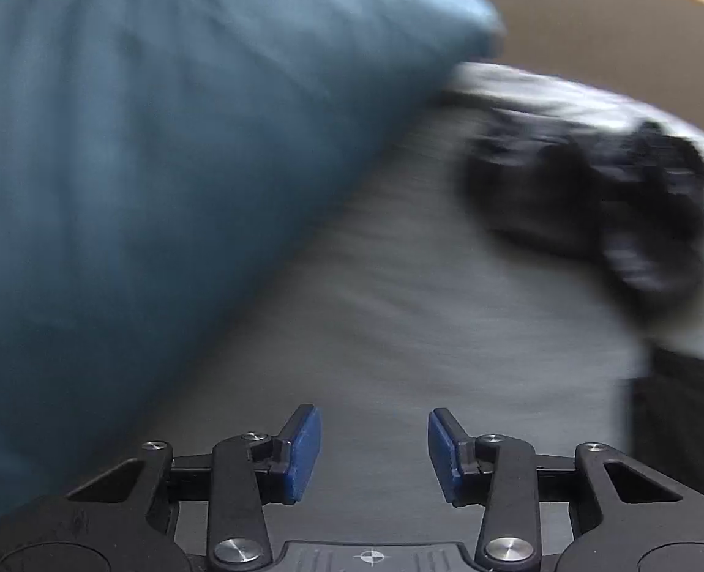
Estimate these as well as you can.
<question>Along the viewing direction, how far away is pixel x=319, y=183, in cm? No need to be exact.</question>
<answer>30 centimeters</answer>
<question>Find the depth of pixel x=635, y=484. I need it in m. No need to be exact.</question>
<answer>0.07 meters</answer>
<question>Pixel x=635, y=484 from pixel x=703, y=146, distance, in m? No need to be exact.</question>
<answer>0.64 meters</answer>
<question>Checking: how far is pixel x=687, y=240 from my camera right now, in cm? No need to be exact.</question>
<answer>33 centimeters</answer>
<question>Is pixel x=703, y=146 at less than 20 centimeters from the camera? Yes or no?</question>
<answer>No</answer>
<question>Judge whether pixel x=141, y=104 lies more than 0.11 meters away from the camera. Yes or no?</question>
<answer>Yes</answer>
